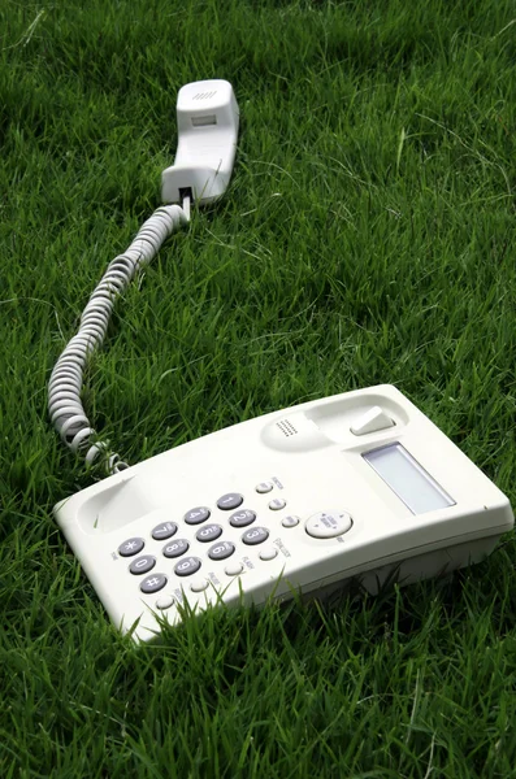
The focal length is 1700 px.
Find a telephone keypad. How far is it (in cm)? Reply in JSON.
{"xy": [203, 538], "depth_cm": 83.7}
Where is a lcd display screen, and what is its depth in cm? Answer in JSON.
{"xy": [408, 479], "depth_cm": 85.4}
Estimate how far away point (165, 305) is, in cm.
105.8
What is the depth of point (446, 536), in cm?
82.4
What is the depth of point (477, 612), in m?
0.830
